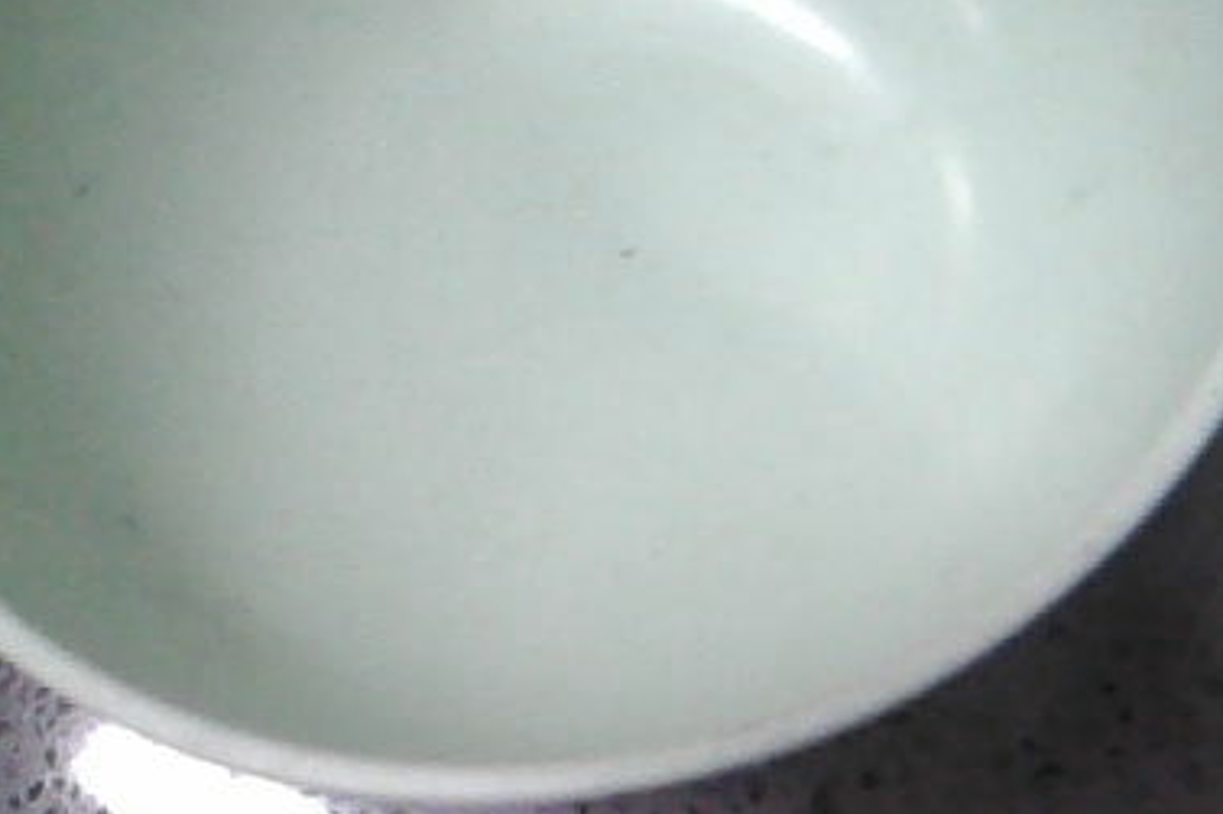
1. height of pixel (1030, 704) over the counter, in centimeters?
It's 0.0 cm up.
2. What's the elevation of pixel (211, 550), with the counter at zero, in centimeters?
It's 1.9 cm up.
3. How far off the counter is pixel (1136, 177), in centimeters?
It's 2.9 cm up.
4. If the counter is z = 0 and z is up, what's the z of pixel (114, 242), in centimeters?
It's 2.1 cm up.
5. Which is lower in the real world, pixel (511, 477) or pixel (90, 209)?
Pixel (511, 477) is lower.
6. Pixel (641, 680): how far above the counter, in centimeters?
Its height is 1.6 cm.
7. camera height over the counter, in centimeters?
It's 17.2 cm up.
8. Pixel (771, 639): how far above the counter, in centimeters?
It's 1.6 cm up.
